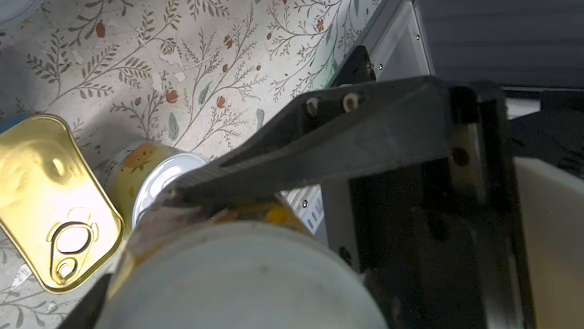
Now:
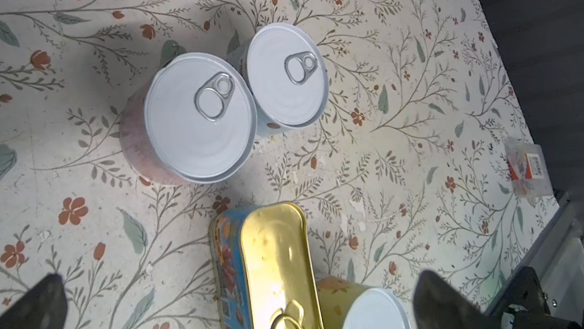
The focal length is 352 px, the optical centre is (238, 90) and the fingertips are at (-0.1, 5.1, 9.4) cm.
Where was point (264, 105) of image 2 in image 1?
out of view
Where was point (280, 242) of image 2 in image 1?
[39, 161]
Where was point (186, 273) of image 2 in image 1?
out of view
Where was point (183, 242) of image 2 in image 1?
out of view
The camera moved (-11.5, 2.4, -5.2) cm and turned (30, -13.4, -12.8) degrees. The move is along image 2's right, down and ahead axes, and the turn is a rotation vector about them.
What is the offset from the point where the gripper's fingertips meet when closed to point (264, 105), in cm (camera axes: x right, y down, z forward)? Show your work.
Same point in image 1: out of view, so can't triangulate
Estimated depth ~ 23.8 cm
Right of the camera = (x - centre x) * depth / focal length = (264 - 238) * 23.8 / 352 = 1.8 cm
Down from the camera = (y - centre y) * depth / focal length = (105 - 90) * 23.8 / 352 = 1.0 cm
Offset = (right, down, depth) - fingertips = (1.8, 1.0, 23.8) - (-0.1, 5.1, 9.4) = (1.9, -4.1, 14.4) cm
If I closed now, would that point be between the fingertips? no
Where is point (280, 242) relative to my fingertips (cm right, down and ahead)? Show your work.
Same point in image 1: (39, 161)
Lens distortion: small
Without the rotation = (39, 161) rotated by (-30, 13.4, 12.8) degrees = (71, 325)
Shift in x = 71 - 280 = -209 px
Pixels from centre = 71 - 238 = -167 px
Depth = (focal length * move right - pixels from centre * move ahead) / shift = (352 * (-11.5) - (-167) * (-5.2)) / (-209) = (-4048 - 868.4) / (-209) = -4916.4 / (-209) = 23.5 cm
Right of the camera ~ 2.8 cm
Down from the camera ~ 9.4 cm
Offset = (right, down, depth) - fingertips = (2.8, 9.4, 23.5) - (-0.1, 5.1, 9.4) = (2.9, 4.3, 14.1) cm
If I closed now, would that point be between the fingertips? no
